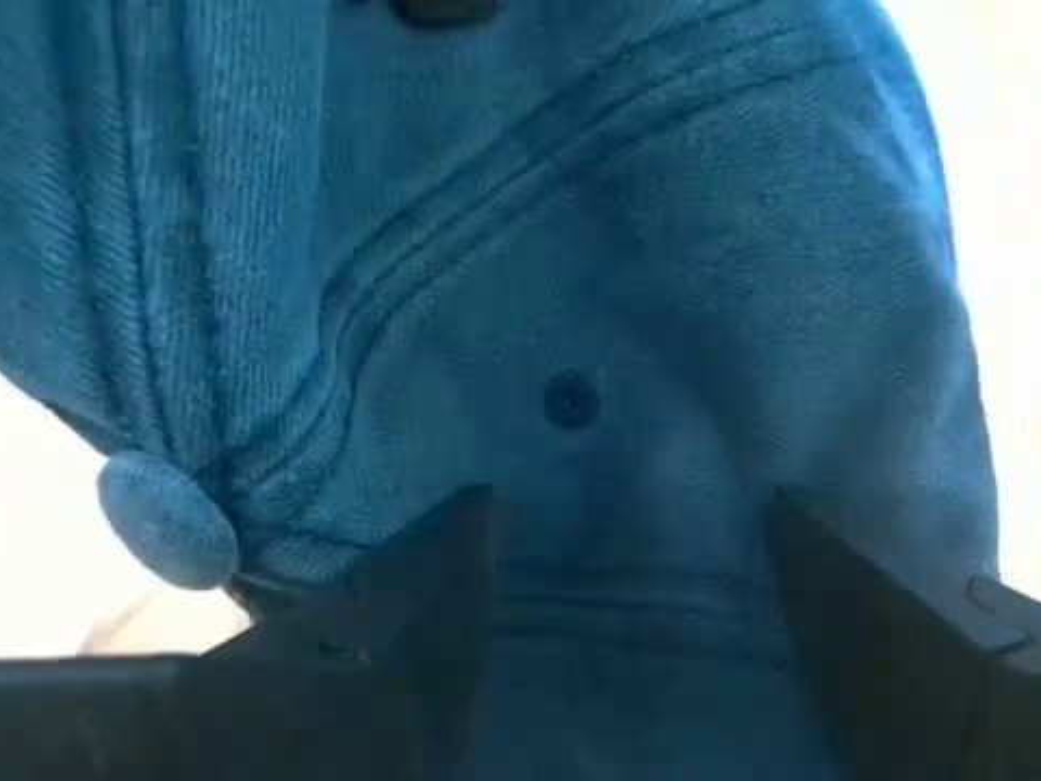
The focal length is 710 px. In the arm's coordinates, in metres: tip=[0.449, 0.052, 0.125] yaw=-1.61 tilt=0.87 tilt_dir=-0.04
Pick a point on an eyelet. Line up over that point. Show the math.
Eyelet: pixel (569, 402)
Where the gripper would land: (642, 517)
Error right in the image ≈ -0.012 m
Error up in the image ≈ 0.017 m
Image right, in the arm's axes = (cos(yaw), sin(yaw)) = (cos(-1.61), sin(-1.61)) = (-0.039, -0.999)
Image up, in the arm's axes = (-sin(yaw), cos(yaw)) = (0.999, -0.039)
Move = error right × image right + error up × image up = -0.012 × (-0.039, -0.999) + 0.017 × (0.999, -0.039) = (0.017, 0.011) m
Target = tip + move = (0.449, 0.052) + (0.017, 0.011) = (0.466, 0.063) m
Distance to move = √(0.017² + 0.011²) = 0.02025 m
Lined up already (within 0.02 m)? 0.02025 ≥ 0.02, so no
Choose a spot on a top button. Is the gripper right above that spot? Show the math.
Top button: pixel (170, 521)
Where the gripper would land: (642, 517)
Error right in the image ≈ -0.068 m
Error up in the image ≈ -0.005 m
Image right, in the arm's axes = (cos(yaw), sin(yaw)) = (cos(-1.61), sin(-1.61)) = (-0.039, -0.999)
Image up, in the arm's axes = (-sin(yaw), cos(yaw)) = (0.999, -0.039)
Move = error right × image right + error up × image up = -0.068 × (-0.039, -0.999) + (-0.005) × (0.999, -0.039) = (-0.002, 0.068) m
Target = tip + move = (0.449, 0.052) + (-0.002, 0.068) = (0.447, 0.120) m
Distance to move = √((-0.002)² + 0.068²) = 0.068 m
Lined up (within 0.02 m)? 0.068 ≥ 0.02, so no
